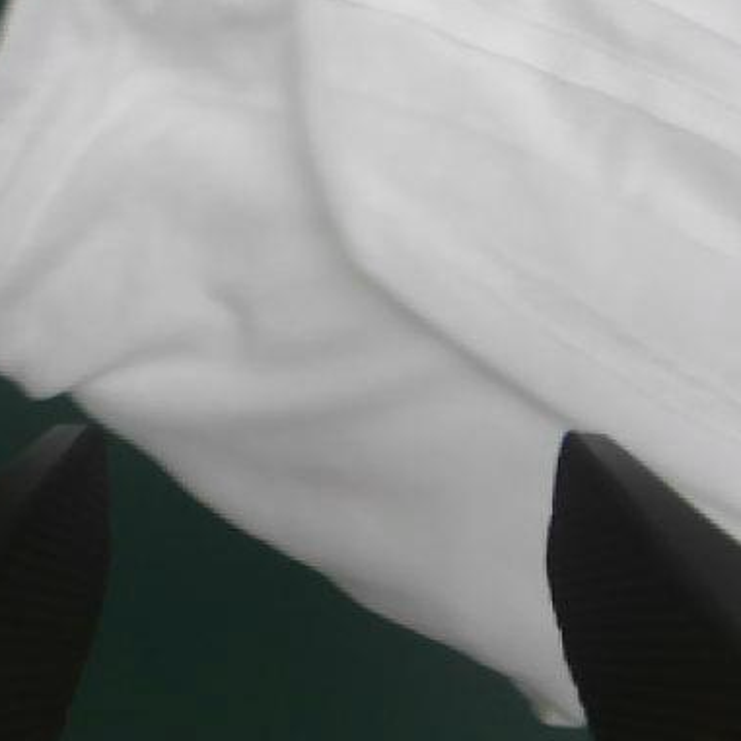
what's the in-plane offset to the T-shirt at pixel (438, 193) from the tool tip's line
28 millimetres right and 2 millimetres up to line up with the T-shirt at pixel (438, 193).
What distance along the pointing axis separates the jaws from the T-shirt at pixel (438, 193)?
Something like 122 millimetres.
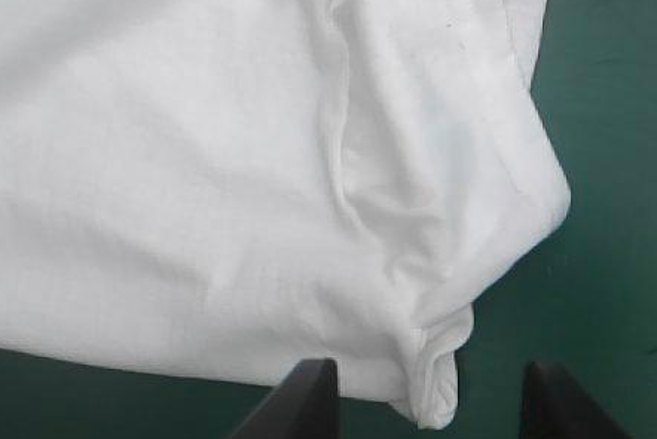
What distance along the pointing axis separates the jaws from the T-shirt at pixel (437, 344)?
Something like 117 millimetres.
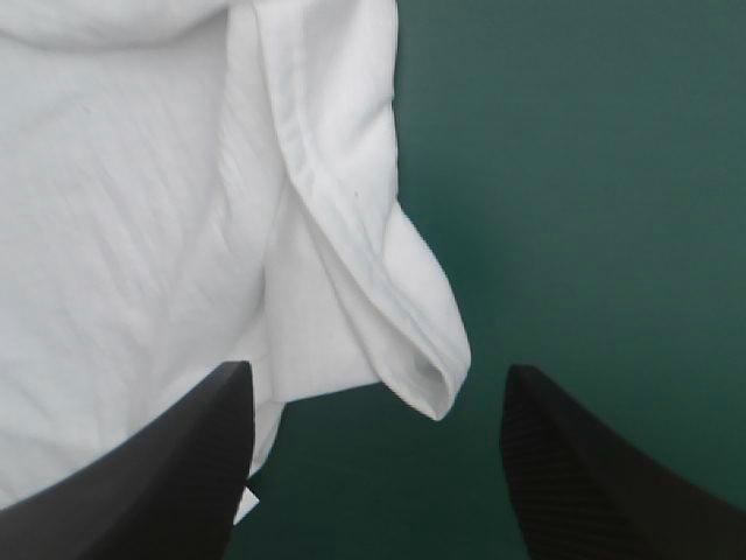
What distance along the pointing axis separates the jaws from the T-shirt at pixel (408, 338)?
Something like 105 millimetres.
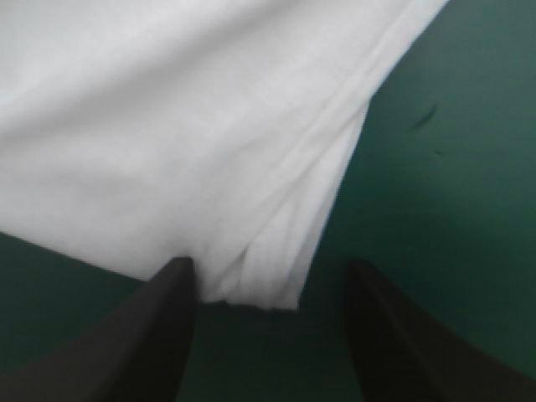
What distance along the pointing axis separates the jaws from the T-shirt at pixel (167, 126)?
Something like 8 millimetres.
